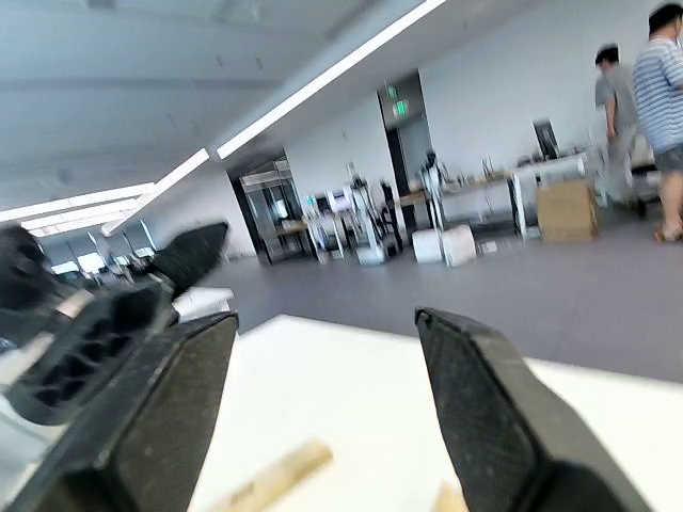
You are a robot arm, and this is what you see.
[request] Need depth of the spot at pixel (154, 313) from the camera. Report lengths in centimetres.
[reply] 14.6 centimetres
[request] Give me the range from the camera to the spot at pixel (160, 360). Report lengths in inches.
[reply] 2.6 inches
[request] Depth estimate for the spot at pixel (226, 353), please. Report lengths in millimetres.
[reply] 91 millimetres
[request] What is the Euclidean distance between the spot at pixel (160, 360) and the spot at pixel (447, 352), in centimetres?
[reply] 6.4 centimetres
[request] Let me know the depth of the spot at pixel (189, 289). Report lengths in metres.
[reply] 0.183 metres
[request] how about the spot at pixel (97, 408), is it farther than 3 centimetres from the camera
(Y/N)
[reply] Y
